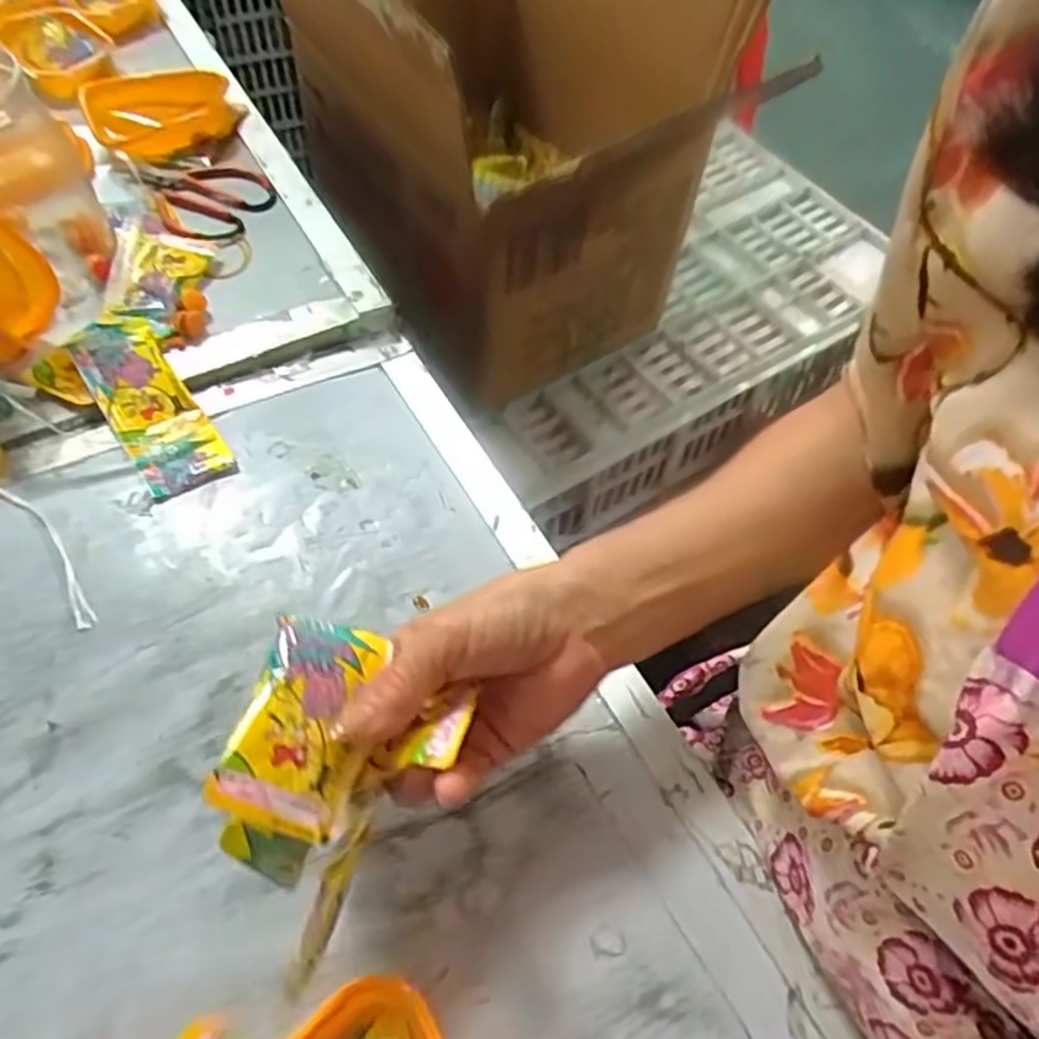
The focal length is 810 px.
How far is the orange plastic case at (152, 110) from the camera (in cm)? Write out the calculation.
Edges: (89, 127), (246, 111)
Actual size ≈ 11.9 cm
Size in pixels = sqrt((246 - 89)^2 + (127 - 111)^2) = 158 px
Distance = focal length * actual size / size in pixels = 810 * 11.9 / 158 = 61.0 cm
